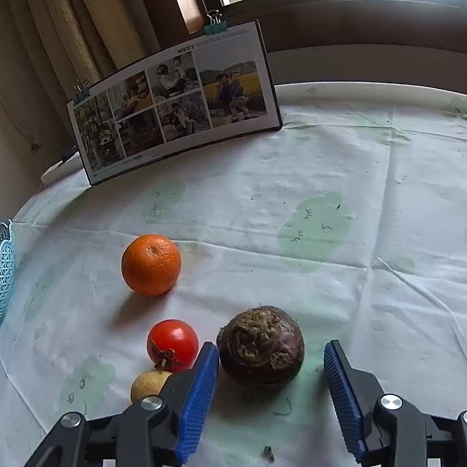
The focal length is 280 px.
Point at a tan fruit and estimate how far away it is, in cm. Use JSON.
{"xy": [149, 385], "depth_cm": 11.3}
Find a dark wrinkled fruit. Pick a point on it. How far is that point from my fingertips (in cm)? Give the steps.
Where the fingertips would meet: at (274, 353), depth ≈ 12.9 cm
Dark wrinkled fruit: at (262, 345), depth ≈ 11.3 cm
Ahead = object depth − fingertip depth = 11.3 − 12.9 = -1.6 cm
Right of the fingertips ≈ -0.5 cm
Down from the fingertips ≈ -0.8 cm
Distance = √(ahead² + right² + down²) = √((-1.6)² + (-0.5)² + (-0.8)²) = 1.9 cm
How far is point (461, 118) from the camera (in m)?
0.245
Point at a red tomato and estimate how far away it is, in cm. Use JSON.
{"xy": [172, 345], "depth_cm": 12.6}
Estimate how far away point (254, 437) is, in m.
0.110
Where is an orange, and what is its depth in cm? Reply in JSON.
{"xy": [152, 259], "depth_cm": 15.9}
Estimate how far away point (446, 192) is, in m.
0.176
